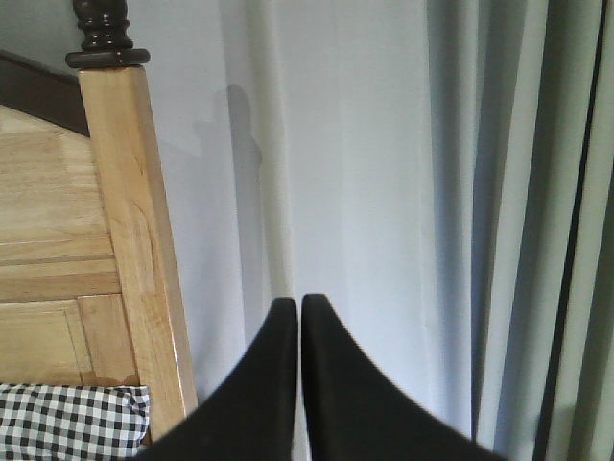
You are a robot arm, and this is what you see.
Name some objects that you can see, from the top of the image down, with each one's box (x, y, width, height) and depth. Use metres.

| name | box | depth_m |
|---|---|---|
| wooden bed frame | [0, 0, 197, 439] | 0.664 |
| white curtain | [130, 0, 484, 461] | 0.792 |
| black white checkered pillow | [0, 384, 150, 77] | 0.657 |

